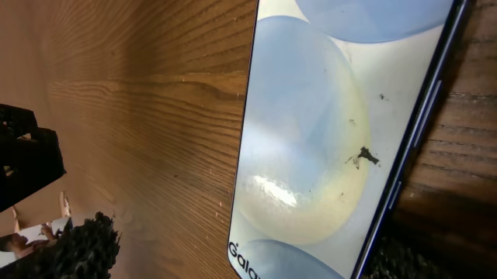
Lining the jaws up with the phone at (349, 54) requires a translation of 35 mm right and 62 mm up.
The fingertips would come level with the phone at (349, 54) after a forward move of 17 mm.
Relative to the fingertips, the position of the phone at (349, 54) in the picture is higher.
